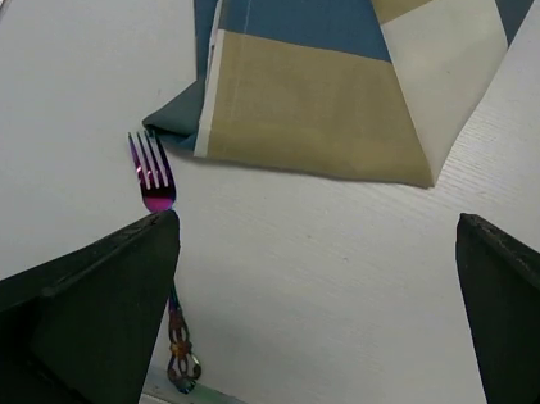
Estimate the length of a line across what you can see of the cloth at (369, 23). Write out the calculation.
Actual size ~ 25.6 cm
Edges: (194, 0), (509, 43)
Size in the image = sqrt((509 - 194)**2 + (43 - 0)**2) = 318 px
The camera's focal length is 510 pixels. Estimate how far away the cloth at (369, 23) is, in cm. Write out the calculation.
Distance from the camera = focal length * actual size / size in the image = 510 * 25.6 / 318 = 41.1 cm
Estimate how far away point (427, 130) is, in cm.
40.6
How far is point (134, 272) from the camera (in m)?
0.12
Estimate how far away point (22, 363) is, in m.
0.08
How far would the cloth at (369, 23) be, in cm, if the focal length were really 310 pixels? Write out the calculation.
Distance from the camera = focal length * actual size / size in the image = 310 * 25.6 / 318 = 25.0 cm
